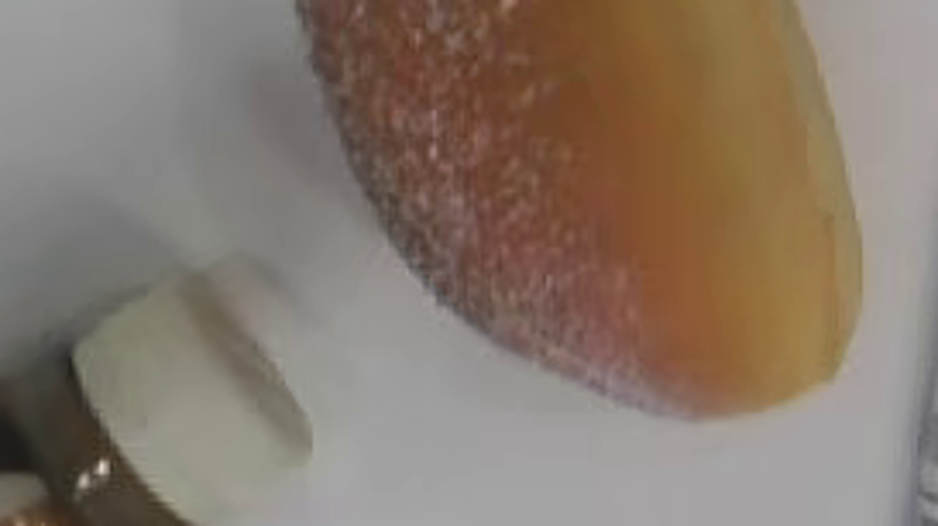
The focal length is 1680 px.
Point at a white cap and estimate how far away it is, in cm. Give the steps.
Pixel: (190, 397)
Edge pixels: (121, 307), (262, 498)
Size in the image = sqrt((262 - 121)^2 + (498 - 307)^2) = 237 px
True size ≈ 3.2 cm
Depth = focal length * true size / size in the image = 1680 * 3.2 / 237 = 22.7 cm
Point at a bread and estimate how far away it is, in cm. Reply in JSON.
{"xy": [554, 36], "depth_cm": 19.5}
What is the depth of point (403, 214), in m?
0.205
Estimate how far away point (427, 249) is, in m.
0.206
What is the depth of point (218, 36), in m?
0.246
